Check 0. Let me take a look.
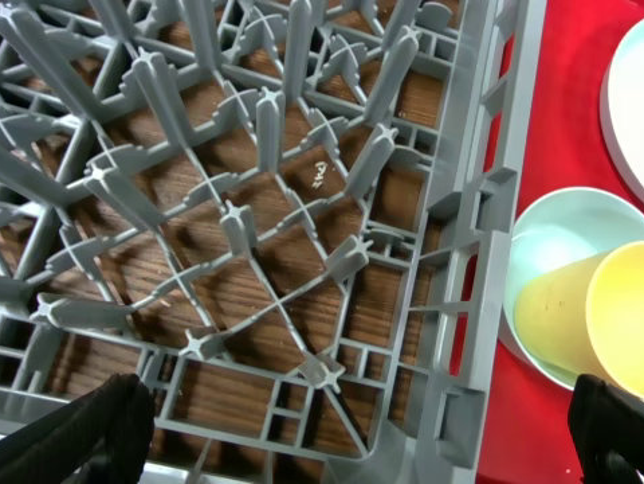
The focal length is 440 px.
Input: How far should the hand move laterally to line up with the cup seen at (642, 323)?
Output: Just about 15.2 centimeters to the right.
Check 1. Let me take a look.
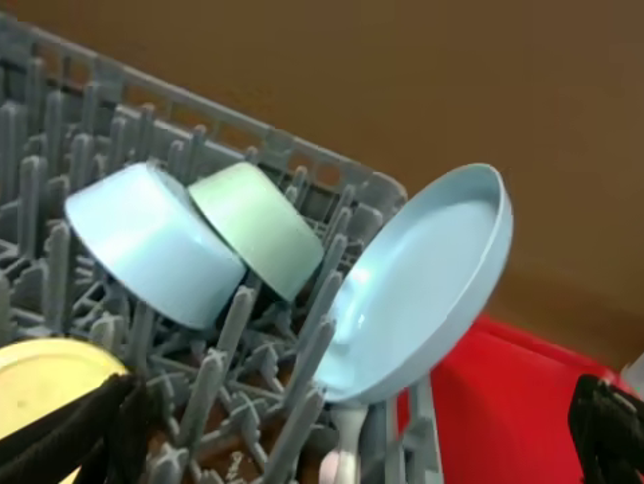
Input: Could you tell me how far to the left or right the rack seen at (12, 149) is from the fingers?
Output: Approximately 26.2 centimeters to the left.
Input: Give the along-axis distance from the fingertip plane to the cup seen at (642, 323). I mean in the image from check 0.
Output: The cup seen at (642, 323) is 12.1 centimeters ahead.
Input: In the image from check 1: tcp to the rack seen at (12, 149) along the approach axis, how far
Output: That'd be 24.9 centimeters.
